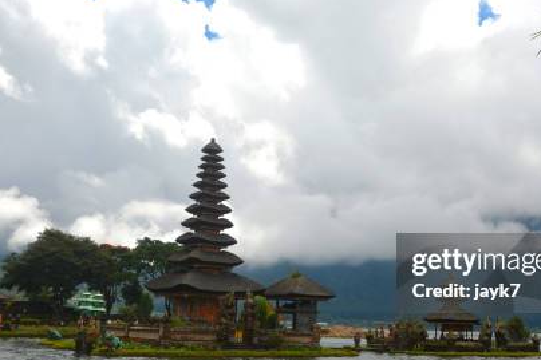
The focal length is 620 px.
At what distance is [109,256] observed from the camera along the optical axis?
79.0m

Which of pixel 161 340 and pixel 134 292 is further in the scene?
pixel 134 292

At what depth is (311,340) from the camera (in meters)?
44.8

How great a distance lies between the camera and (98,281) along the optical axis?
78.1m

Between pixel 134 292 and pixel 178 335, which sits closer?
pixel 178 335

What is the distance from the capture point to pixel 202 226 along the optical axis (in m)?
60.2

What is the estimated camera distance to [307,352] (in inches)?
1681

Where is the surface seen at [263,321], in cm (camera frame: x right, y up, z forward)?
(-53, -1100, 4787)

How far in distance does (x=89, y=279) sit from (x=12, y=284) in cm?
833

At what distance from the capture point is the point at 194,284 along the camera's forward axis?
169ft

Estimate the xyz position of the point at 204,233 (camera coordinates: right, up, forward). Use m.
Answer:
(-6.24, -5.11, 59.36)

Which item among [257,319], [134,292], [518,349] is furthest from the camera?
[134,292]

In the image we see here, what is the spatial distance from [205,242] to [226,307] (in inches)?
687

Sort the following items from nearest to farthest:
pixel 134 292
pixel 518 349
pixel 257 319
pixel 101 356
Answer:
pixel 101 356
pixel 257 319
pixel 518 349
pixel 134 292

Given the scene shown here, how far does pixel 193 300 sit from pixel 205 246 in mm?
6746

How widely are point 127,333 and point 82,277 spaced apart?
3346 cm

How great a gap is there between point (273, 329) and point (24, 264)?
133ft

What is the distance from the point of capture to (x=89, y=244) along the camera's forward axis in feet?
254

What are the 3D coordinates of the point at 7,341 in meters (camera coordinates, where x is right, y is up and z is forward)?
(-19.37, -12.00, 47.35)

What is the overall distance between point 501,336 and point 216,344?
94.7 ft

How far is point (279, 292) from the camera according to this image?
50.6m

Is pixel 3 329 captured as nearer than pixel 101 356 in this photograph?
No

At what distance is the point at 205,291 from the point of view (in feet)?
168
